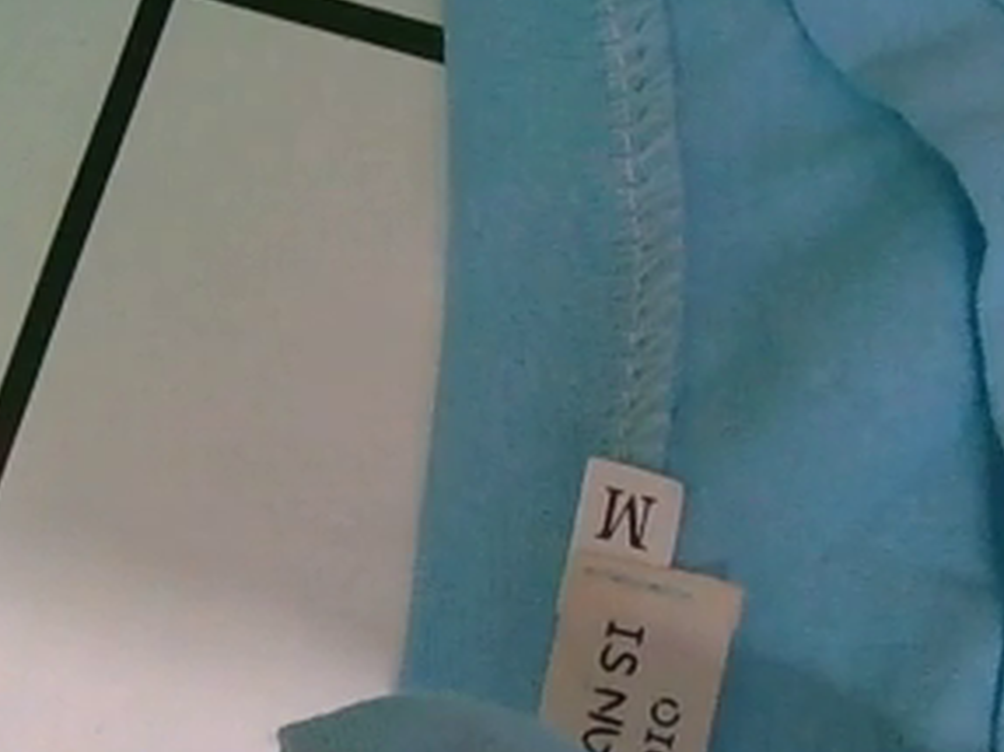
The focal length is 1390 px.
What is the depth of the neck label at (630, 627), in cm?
13.5
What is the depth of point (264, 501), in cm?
14.7
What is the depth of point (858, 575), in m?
0.134
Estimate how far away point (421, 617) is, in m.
0.142
